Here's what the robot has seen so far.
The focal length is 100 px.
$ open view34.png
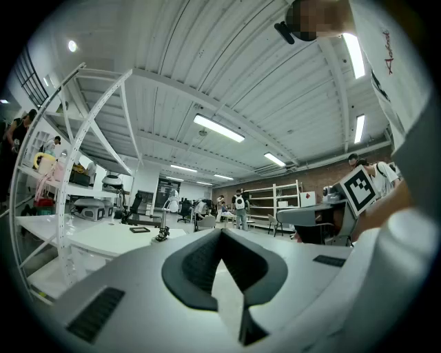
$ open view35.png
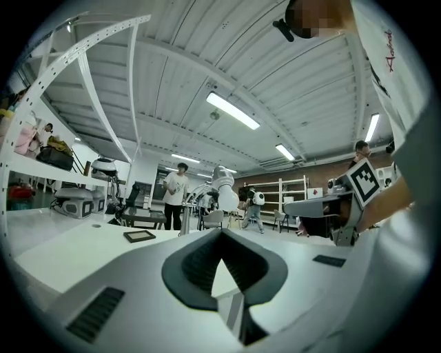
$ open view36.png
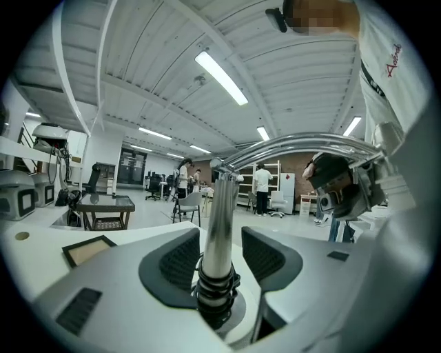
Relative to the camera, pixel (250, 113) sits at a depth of 8 feet.
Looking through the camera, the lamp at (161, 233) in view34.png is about 2 feet away.
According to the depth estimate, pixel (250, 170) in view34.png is 16 feet from the camera.
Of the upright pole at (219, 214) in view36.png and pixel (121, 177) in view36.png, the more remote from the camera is pixel (121, 177) in view36.png.
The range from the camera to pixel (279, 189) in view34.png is 14 feet.
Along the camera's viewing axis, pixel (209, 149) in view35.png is 14 feet out.
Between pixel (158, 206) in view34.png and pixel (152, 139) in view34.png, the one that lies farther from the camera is pixel (158, 206) in view34.png.
